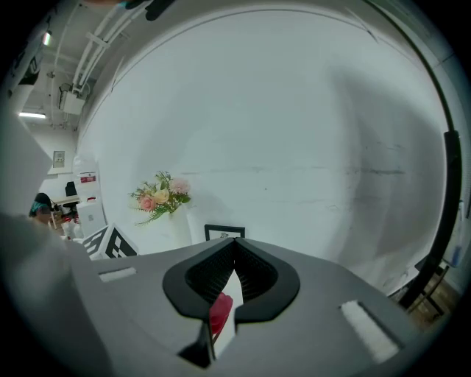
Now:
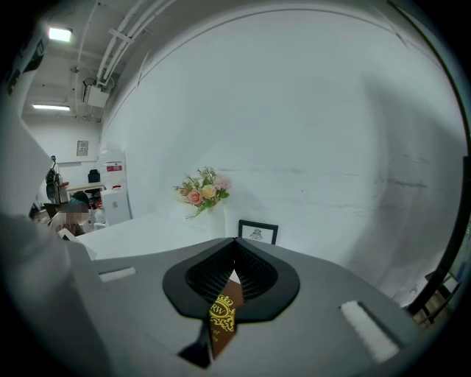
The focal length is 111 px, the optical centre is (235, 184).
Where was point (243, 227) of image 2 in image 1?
[210, 231]
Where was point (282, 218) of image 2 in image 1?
[248, 219]
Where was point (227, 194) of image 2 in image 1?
[188, 198]
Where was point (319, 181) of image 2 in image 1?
[282, 177]
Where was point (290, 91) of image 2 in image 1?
[249, 88]
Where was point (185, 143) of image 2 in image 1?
[149, 149]
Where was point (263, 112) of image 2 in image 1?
[222, 111]
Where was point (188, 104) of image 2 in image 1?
[153, 109]
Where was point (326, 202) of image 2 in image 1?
[293, 198]
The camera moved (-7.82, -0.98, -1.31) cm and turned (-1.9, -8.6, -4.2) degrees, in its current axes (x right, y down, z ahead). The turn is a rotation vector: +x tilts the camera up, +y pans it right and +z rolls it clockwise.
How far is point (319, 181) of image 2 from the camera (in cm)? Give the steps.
Same point in image 1: (282, 177)
Lens distortion: too large to triangulate
Depth ≈ 31.5 cm
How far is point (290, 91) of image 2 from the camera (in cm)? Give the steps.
Same point in image 1: (249, 88)
Lens distortion: too large to triangulate
Depth ≈ 30.8 cm
